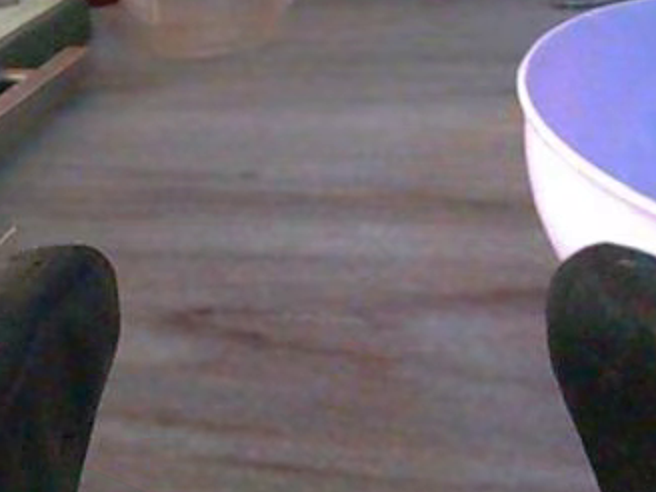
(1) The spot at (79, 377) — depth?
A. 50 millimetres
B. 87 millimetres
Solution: B
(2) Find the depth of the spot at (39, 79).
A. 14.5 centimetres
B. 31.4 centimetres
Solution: B
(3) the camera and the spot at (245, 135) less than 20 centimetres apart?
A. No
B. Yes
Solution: A
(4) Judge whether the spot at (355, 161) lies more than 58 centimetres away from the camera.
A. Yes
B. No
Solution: B
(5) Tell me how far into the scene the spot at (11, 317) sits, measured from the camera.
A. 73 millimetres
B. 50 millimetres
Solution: A
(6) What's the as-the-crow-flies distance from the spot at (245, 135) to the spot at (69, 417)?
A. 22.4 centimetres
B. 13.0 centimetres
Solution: A
